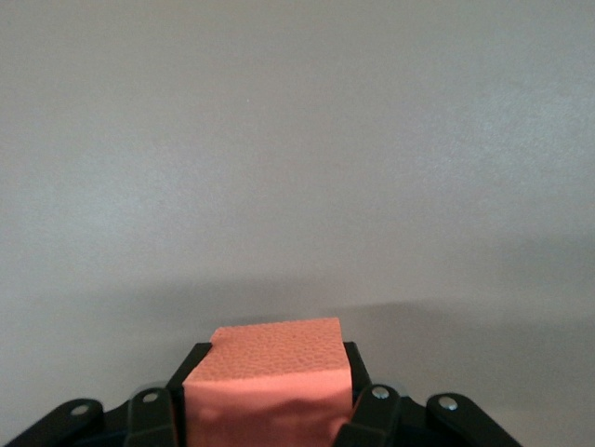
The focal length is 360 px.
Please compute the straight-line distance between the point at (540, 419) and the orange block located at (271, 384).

Close to 21.7 cm.

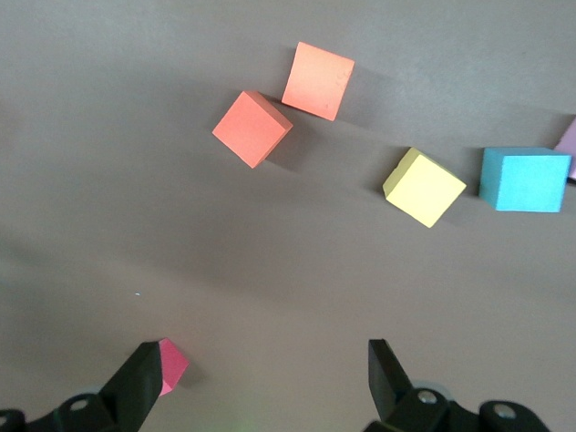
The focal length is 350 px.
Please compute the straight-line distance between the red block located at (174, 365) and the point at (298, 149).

Close to 40.0 cm.

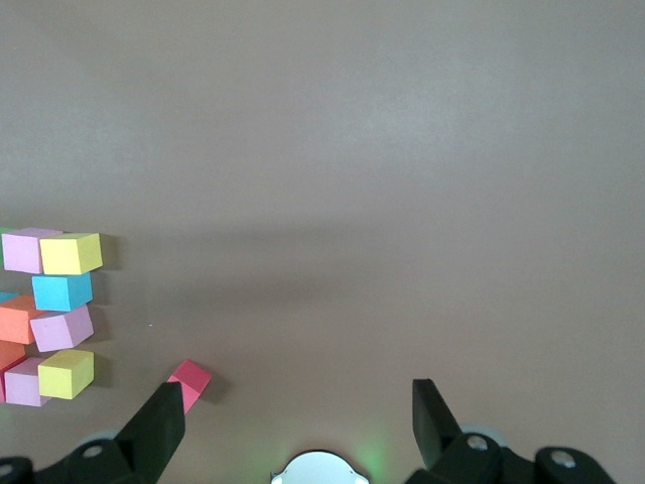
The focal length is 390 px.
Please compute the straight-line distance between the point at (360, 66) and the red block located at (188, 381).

Close to 59.8 cm.

